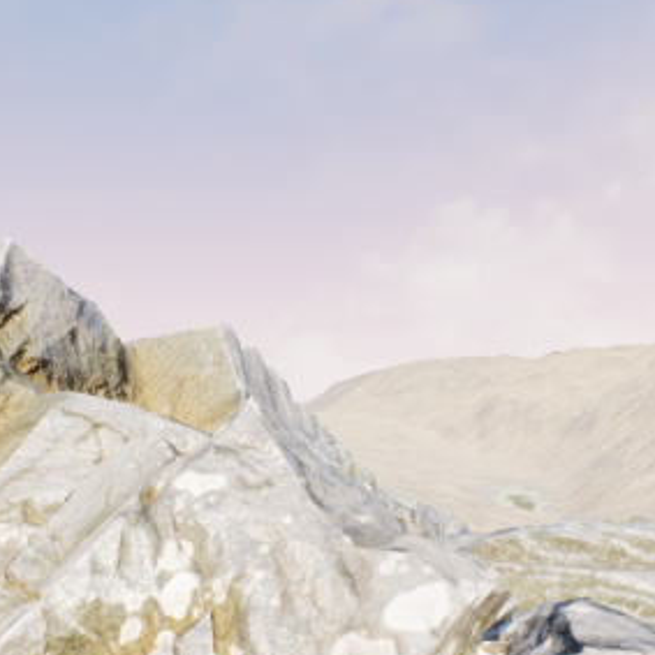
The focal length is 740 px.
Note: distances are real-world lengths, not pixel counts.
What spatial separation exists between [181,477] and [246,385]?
10556 millimetres

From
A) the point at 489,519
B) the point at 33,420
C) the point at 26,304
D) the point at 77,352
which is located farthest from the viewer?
the point at 489,519

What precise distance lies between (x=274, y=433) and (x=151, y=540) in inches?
110

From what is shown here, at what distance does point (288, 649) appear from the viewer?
716 cm

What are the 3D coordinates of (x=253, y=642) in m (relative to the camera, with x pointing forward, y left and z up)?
(7.28, 0.77, -3.30)

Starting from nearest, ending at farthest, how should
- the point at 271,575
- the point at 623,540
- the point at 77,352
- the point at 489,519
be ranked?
1. the point at 271,575
2. the point at 623,540
3. the point at 77,352
4. the point at 489,519

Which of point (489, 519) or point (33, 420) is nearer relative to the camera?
point (33, 420)

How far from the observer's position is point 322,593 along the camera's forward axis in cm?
777

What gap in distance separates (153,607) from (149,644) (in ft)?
1.47

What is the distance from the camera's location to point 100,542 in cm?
828

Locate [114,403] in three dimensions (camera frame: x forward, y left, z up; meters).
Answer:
(14.56, 4.37, -1.59)

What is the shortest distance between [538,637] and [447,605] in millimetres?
1454

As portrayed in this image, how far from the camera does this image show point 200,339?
2039 centimetres

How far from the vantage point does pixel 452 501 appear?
226 feet

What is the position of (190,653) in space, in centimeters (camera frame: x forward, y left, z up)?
(719, 142, -342)

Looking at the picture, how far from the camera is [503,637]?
9249 millimetres

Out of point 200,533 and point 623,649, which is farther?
point 200,533

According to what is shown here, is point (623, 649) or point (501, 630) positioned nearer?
point (623, 649)

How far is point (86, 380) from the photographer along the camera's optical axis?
18323 millimetres

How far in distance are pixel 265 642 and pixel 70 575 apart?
241 cm

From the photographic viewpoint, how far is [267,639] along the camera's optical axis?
724 cm

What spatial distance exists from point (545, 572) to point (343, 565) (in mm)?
8653

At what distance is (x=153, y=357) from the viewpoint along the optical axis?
67.9 feet
